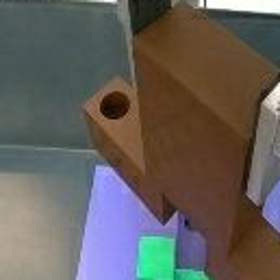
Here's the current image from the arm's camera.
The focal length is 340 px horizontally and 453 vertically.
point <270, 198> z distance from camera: 36 centimeters
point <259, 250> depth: 17 centimeters
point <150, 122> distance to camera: 16 centimeters
